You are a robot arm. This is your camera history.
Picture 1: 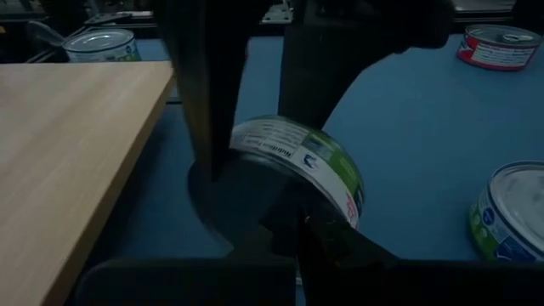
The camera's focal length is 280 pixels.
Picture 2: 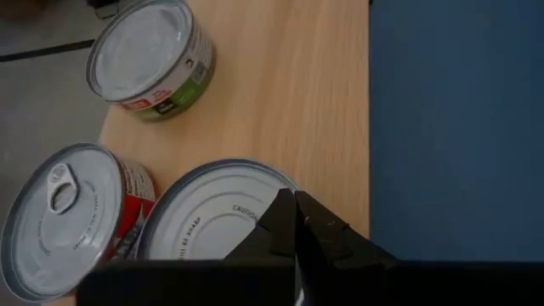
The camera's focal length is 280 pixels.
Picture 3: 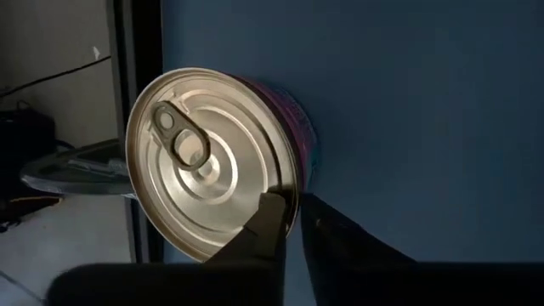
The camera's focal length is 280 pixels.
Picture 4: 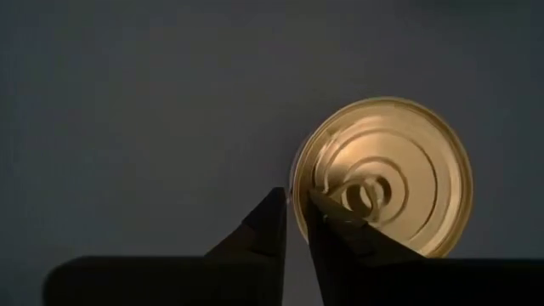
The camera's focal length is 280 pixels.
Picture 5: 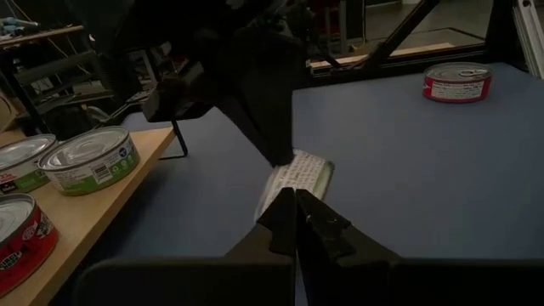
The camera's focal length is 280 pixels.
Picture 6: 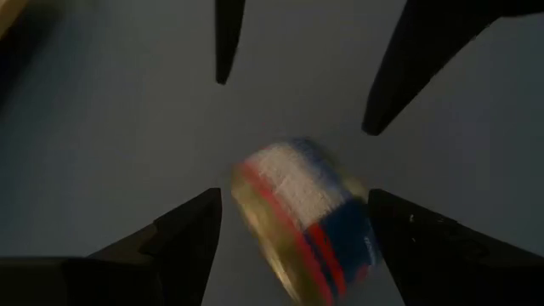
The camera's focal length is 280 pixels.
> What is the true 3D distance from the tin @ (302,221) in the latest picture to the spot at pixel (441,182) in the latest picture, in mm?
135 millimetres
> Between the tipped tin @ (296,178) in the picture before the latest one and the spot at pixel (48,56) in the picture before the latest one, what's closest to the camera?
the tipped tin @ (296,178) in the picture before the latest one
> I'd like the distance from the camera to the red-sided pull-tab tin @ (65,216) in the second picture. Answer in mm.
154 millimetres
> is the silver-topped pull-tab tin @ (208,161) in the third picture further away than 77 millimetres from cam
yes
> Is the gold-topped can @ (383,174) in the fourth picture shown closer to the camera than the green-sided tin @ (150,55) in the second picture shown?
yes
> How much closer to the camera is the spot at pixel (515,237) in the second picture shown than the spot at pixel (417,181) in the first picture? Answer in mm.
65 millimetres
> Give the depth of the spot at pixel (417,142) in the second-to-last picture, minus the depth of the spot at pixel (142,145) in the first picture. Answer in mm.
131 millimetres
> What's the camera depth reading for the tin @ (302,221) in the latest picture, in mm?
104 millimetres
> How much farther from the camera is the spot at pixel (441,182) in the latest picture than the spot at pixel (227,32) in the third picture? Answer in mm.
53 millimetres
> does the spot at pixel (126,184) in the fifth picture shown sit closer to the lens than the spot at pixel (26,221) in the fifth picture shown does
no
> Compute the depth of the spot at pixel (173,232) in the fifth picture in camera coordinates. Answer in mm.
265 millimetres
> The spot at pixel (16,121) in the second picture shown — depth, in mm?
1904 millimetres
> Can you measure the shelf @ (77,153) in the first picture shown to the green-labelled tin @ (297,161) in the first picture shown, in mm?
148 millimetres
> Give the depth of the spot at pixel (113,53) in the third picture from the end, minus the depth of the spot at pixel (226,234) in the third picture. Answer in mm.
40 millimetres
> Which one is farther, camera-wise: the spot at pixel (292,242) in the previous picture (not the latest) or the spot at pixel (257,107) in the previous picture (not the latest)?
the spot at pixel (257,107) in the previous picture (not the latest)
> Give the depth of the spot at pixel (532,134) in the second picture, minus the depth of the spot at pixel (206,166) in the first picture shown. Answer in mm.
49 millimetres
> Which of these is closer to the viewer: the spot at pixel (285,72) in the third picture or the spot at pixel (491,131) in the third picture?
the spot at pixel (491,131) in the third picture
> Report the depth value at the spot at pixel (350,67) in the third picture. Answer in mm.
116 millimetres
